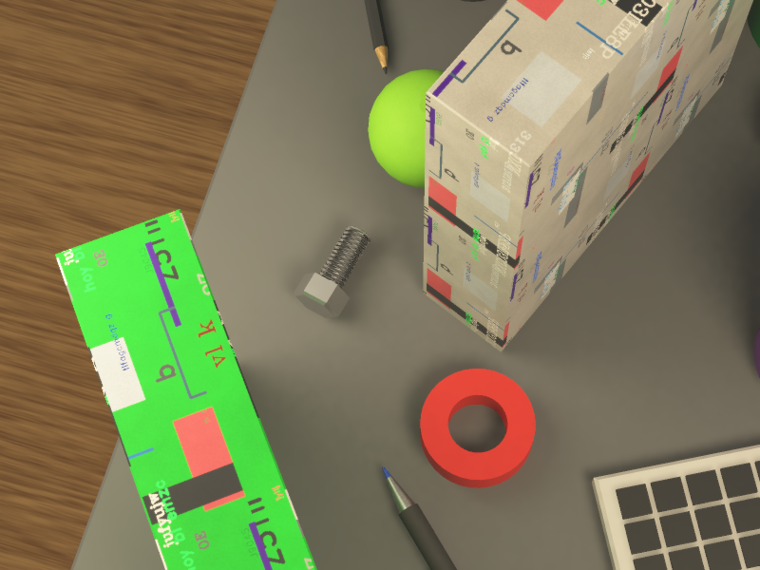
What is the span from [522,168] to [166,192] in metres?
1.073

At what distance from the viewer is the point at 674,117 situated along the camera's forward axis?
0.969 metres

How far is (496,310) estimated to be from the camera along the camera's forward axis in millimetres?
928

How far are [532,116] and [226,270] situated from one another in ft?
0.995

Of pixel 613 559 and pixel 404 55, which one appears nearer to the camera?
pixel 613 559

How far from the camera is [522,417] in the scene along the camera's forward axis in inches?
37.48

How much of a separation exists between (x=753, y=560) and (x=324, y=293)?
10.57 inches

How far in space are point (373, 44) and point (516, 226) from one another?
0.886ft

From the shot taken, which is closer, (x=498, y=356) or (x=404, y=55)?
(x=498, y=356)

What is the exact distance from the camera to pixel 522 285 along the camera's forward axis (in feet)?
2.975

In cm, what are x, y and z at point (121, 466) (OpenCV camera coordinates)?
(-14.1, 9.9, 96.6)

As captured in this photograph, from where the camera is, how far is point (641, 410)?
97.2cm

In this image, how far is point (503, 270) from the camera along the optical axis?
869 mm

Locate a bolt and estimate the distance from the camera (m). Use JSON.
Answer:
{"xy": [332, 275], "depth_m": 0.980}

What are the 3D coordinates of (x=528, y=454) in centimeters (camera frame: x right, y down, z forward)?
(8.0, 9.2, 96.1)

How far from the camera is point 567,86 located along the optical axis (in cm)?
75.2

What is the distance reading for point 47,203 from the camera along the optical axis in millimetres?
1782
